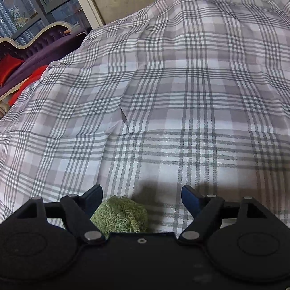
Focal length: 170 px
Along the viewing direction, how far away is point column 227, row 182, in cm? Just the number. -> 16.8
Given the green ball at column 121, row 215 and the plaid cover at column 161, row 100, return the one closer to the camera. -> green ball
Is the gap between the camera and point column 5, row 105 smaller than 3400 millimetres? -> yes
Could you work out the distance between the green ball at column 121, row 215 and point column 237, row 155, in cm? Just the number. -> 14.9
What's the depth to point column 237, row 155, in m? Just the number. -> 0.181
